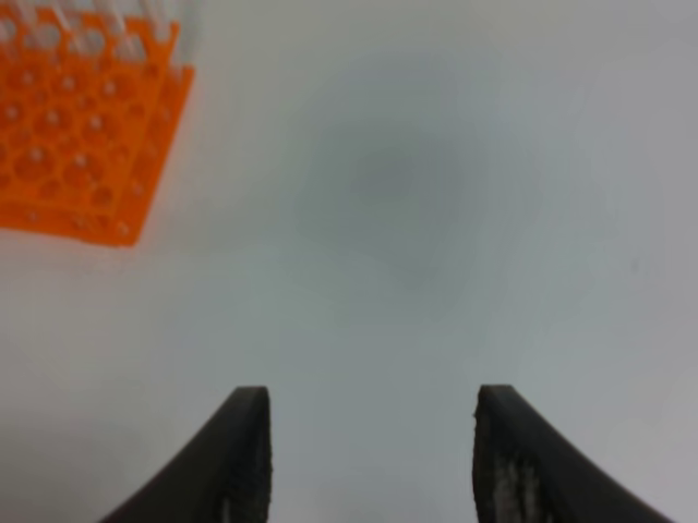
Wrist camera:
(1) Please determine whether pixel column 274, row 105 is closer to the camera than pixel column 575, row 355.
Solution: No
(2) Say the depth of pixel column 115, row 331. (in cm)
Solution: 45.6
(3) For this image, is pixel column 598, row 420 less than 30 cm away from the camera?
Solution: No
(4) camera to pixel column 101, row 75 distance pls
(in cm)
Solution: 48.9
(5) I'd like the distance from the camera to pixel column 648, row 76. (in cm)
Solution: 54.4
